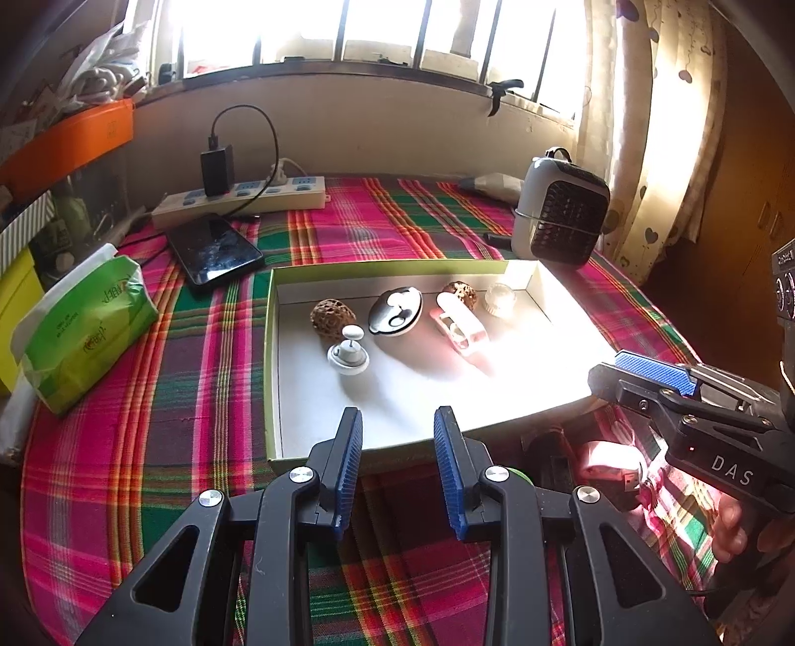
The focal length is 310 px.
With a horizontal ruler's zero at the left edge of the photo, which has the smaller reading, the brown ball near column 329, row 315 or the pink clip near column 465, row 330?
the brown ball

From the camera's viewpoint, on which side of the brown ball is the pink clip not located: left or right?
left

